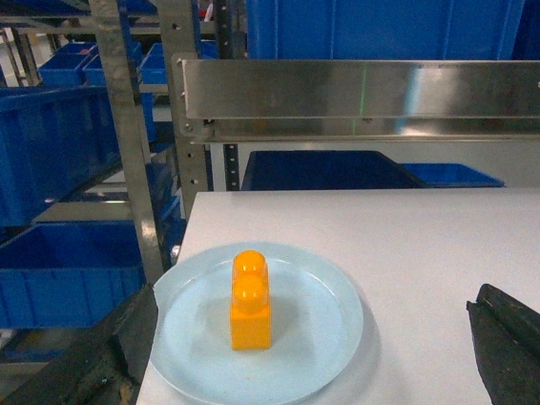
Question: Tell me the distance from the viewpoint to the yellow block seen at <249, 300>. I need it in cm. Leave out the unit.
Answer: 28.3

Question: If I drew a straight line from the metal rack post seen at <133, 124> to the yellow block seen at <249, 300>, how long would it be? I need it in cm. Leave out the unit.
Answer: 40.5

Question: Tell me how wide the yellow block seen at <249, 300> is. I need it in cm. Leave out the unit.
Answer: 3.1

